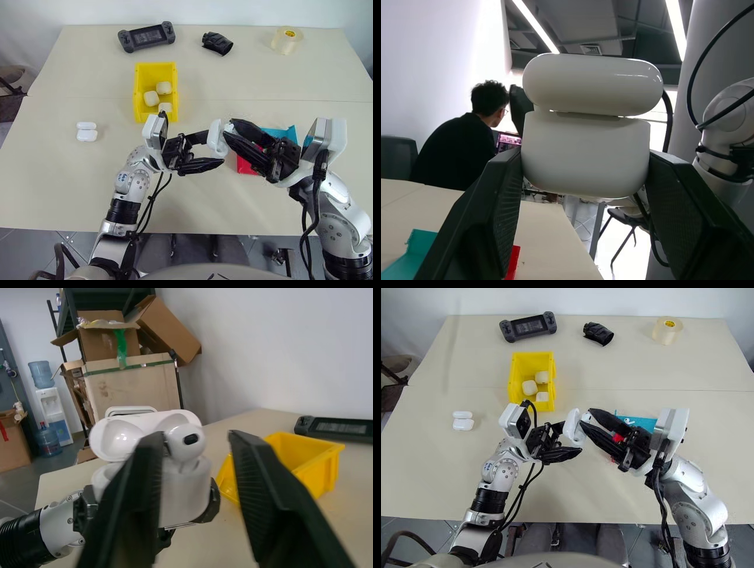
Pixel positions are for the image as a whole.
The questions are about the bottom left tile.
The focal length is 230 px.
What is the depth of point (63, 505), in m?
0.235
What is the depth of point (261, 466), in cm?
6.8
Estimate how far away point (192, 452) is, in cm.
10.3
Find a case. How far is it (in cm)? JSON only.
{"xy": [185, 491], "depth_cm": 11.2}
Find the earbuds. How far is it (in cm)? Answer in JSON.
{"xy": [185, 440], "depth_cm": 10.2}
